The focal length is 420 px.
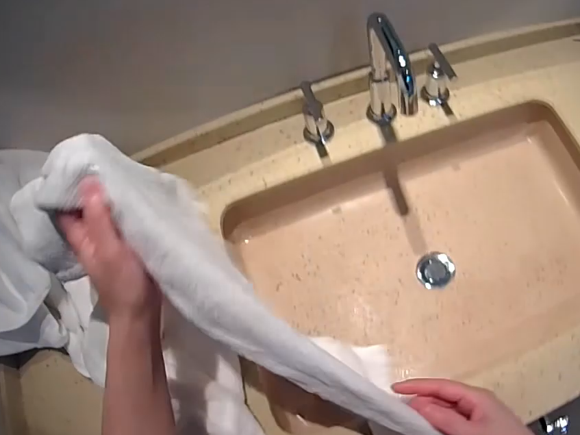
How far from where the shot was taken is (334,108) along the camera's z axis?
65.4 centimetres

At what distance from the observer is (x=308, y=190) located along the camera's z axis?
2.376 feet

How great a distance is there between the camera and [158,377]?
1.032ft

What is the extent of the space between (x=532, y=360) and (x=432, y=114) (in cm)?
39.3

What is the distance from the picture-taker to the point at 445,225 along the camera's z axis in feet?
2.16

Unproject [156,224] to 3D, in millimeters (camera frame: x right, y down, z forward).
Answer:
(-90, 5, 273)

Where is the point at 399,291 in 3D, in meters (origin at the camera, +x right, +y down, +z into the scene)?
(0.168, 0.115, 0.632)

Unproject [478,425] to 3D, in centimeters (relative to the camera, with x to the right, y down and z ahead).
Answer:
(14.7, 17.1, 28.6)

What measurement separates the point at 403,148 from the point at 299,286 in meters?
0.30

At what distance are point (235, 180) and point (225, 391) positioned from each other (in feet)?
1.04

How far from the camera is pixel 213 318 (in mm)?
290

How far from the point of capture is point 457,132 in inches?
27.58

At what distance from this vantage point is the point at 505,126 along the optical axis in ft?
2.23

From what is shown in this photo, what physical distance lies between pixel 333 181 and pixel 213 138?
0.711ft

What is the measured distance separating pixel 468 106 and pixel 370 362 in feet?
1.39

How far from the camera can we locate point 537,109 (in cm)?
65.8

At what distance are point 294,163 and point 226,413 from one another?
1.213 ft

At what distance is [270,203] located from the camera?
73.1 centimetres
